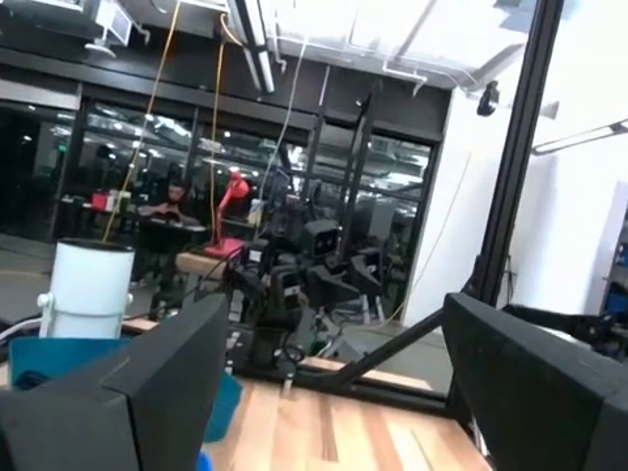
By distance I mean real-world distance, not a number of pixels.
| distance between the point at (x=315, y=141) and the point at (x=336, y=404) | 399 centimeters |
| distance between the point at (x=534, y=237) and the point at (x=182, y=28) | 433 centimeters |
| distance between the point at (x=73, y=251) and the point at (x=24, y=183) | 483 centimeters |
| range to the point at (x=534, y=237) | 422 centimeters |
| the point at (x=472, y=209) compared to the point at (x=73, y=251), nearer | the point at (x=73, y=251) |
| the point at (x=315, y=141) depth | 450 centimeters |
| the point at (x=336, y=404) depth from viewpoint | 72 centimeters |
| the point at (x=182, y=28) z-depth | 465 centimeters |
